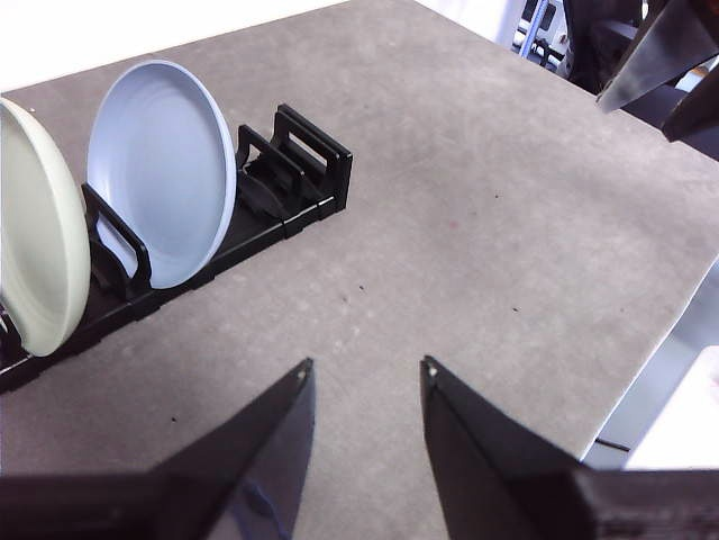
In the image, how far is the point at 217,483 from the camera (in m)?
0.070

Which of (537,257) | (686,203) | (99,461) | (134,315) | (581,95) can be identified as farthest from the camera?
(581,95)

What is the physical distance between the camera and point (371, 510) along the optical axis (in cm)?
38.6

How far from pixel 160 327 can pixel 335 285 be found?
6.71 inches

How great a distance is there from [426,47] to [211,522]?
0.959 meters

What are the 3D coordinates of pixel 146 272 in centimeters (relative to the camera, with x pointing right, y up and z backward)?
(-19.5, -0.2, -45.1)

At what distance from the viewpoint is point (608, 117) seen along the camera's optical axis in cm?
83.4

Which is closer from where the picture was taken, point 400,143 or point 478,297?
point 478,297

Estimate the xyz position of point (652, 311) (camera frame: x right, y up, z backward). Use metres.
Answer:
(0.312, -0.044, -0.564)

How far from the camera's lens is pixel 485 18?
143.6 centimetres

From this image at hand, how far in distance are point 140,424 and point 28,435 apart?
3.18 inches

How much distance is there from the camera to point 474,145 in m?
0.730

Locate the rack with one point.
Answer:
(303, 156)

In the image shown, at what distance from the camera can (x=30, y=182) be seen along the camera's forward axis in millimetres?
400

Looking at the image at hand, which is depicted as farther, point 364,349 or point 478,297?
point 478,297

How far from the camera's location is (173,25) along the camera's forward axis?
783mm

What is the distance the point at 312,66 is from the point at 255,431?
2.648ft

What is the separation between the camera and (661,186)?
725 mm
